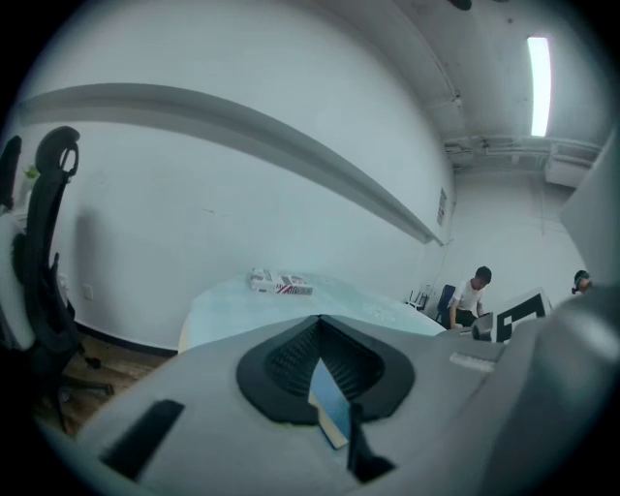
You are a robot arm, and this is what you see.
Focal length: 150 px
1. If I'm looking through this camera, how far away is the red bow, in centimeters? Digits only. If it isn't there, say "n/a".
n/a
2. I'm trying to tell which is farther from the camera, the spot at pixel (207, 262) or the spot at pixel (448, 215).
spot at pixel (448, 215)
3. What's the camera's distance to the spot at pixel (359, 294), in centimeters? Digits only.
78.2
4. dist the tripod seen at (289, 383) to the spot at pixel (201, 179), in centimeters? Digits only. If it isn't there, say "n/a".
n/a
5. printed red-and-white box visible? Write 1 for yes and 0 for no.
1
